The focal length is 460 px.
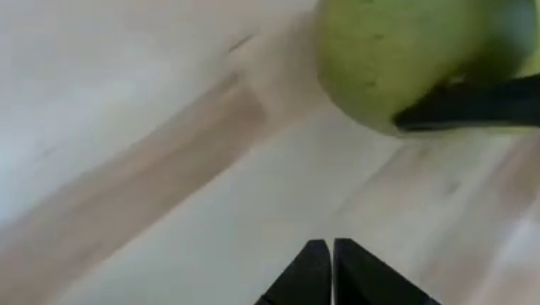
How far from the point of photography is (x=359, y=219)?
8.22 inches

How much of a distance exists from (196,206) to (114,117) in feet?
0.142

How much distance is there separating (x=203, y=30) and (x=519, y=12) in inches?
4.59

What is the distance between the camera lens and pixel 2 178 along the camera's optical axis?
144 millimetres

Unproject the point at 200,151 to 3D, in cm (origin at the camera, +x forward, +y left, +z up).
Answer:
(17.8, 2.6, 0.0)

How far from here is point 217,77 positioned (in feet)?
0.625

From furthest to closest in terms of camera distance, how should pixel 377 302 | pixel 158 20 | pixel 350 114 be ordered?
pixel 158 20 → pixel 350 114 → pixel 377 302

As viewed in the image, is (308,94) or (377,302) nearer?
(377,302)

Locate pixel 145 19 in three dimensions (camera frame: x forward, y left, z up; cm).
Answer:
(18.1, 4.7, 5.1)

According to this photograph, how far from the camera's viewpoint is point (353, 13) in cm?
14.8

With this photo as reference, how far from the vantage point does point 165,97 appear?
6.97 inches

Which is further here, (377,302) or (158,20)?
(158,20)

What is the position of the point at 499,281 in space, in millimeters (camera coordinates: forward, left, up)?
(247, -128, -72)

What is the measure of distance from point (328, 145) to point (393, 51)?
7.3 centimetres

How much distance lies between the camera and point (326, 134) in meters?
0.211

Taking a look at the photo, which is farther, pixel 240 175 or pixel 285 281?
pixel 240 175

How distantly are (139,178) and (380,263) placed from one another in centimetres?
10.3

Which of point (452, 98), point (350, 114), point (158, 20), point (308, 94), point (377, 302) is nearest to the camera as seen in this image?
point (377, 302)

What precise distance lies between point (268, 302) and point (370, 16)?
10.4cm

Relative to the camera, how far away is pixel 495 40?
14.1cm

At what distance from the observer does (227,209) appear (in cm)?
17.8

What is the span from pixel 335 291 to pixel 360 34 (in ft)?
0.291

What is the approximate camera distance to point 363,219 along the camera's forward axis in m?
0.210
